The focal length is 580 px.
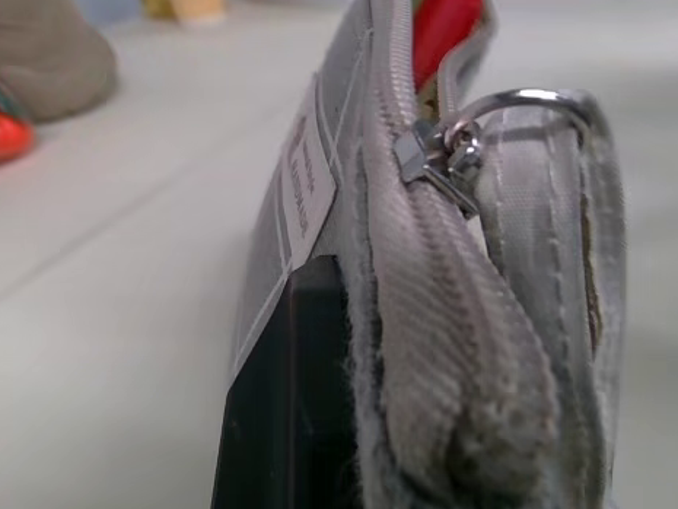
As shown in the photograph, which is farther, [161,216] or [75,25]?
[75,25]

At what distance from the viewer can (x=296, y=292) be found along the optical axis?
7.2 cm

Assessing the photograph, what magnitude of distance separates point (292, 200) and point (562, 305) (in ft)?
0.22

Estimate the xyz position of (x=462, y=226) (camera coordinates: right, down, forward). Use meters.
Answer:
(0.014, -0.003, 0.066)

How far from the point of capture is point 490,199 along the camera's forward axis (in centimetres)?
6.9

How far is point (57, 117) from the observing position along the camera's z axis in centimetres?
41.3

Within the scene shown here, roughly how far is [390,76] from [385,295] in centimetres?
4.2

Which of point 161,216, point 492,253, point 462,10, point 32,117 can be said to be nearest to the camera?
point 492,253

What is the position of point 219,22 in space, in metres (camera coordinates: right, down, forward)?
(-0.133, -0.258, 0.621)

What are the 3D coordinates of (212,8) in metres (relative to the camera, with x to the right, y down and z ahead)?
(-0.139, -0.271, 0.612)

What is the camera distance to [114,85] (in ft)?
1.49

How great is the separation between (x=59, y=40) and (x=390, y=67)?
0.39 m

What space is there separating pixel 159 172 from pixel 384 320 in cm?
28.9

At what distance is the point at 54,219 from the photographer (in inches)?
11.62

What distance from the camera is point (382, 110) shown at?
0.08 metres

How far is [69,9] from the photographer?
15.88 inches

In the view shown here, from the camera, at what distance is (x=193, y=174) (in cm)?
31.9

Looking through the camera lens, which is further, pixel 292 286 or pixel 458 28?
pixel 458 28

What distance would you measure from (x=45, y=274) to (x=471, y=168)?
0.779ft

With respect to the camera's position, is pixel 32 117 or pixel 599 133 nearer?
pixel 599 133

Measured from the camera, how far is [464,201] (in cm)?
6.9

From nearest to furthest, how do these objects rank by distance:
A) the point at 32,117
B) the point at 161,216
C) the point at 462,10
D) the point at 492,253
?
the point at 492,253 < the point at 462,10 < the point at 161,216 < the point at 32,117

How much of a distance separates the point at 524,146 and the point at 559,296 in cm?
1.8
